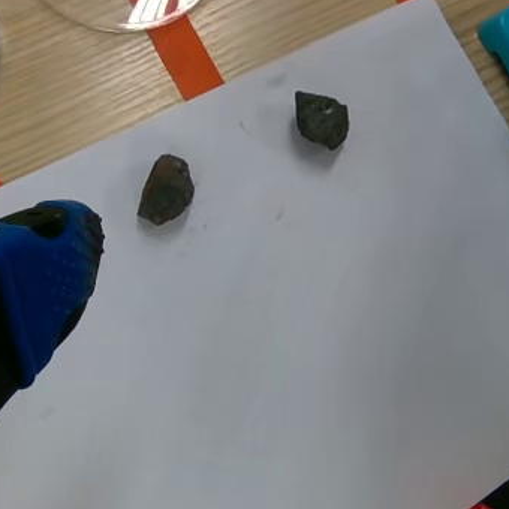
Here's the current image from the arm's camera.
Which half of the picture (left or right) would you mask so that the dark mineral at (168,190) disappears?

left

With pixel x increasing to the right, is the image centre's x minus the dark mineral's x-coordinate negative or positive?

positive

